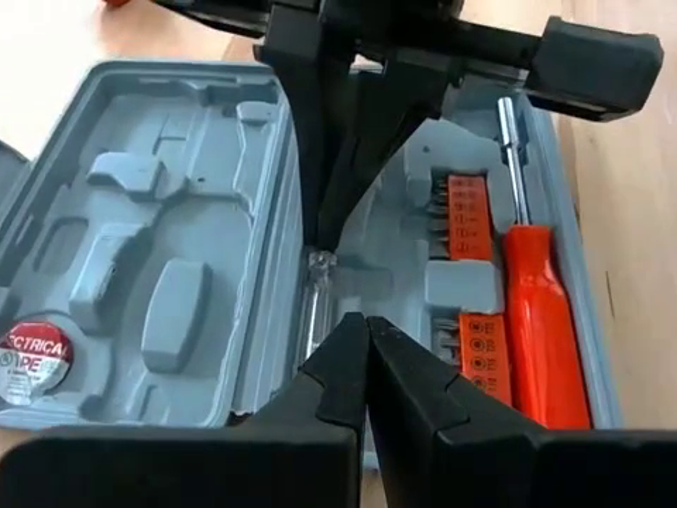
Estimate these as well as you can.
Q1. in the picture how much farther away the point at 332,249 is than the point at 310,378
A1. 13.2 cm

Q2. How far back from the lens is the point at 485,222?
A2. 21.0 cm

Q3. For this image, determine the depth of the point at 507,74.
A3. 15.5 cm

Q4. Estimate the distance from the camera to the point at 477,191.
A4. 22.0 cm

